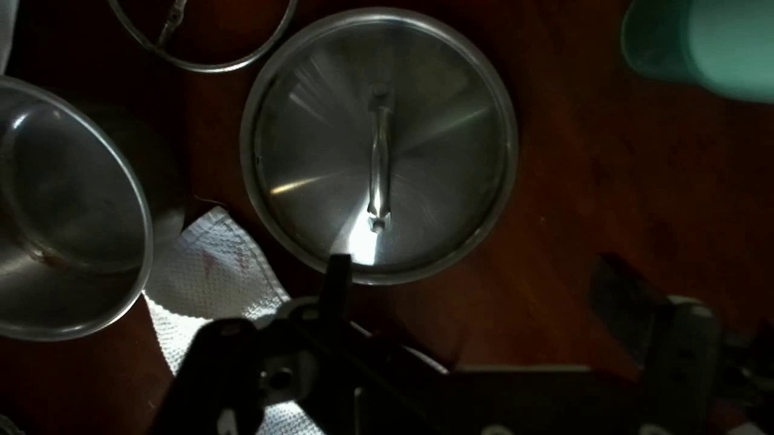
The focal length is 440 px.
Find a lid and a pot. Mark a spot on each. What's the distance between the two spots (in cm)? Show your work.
Lid: at (441, 162), depth ≈ 31.6 cm
Pot: at (66, 168), depth ≈ 31.5 cm
Offset across the image ≈ 26.6 cm
Depth offset = 31.6 - 31.5 = 0.1 cm
Total distance = √(offset across the image² + depth offset²) = √(26.6² + 0.1²) = 26.6 cm
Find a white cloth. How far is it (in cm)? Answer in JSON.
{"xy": [211, 272], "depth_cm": 34.4}
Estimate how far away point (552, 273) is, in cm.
34.8
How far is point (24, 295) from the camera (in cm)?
29.5
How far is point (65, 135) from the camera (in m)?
0.31
